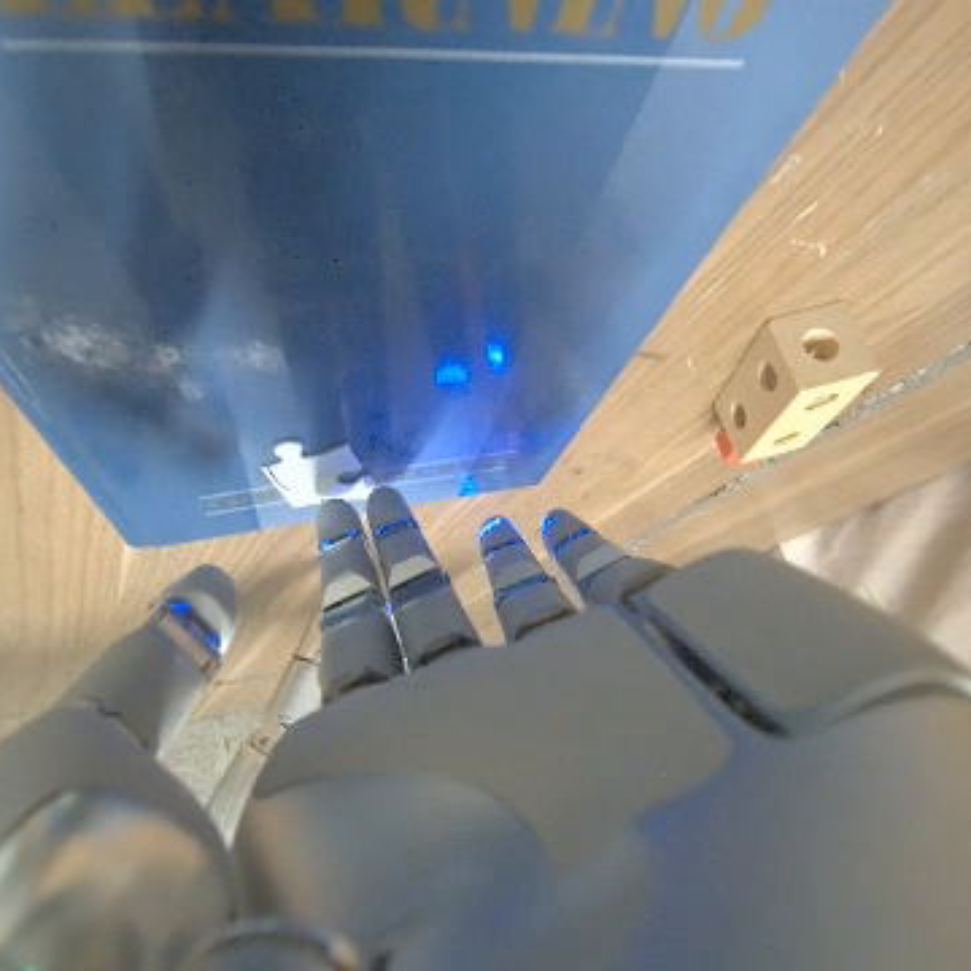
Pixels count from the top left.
(1) Give me the width of the wooden block at (807,368), please.
Solution: 4.0 cm
(2) From the camera, how far is the wooden block at (807,368)?
Solution: 21.6 cm
